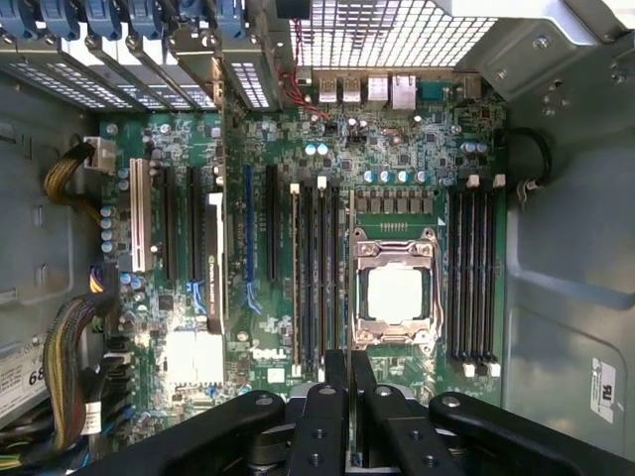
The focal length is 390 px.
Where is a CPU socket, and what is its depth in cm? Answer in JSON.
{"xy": [398, 277], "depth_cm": 30.7}
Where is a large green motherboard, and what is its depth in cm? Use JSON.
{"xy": [265, 200], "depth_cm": 30.9}
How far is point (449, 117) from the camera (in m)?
0.309
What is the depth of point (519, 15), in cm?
17.2
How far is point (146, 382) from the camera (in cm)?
31.5
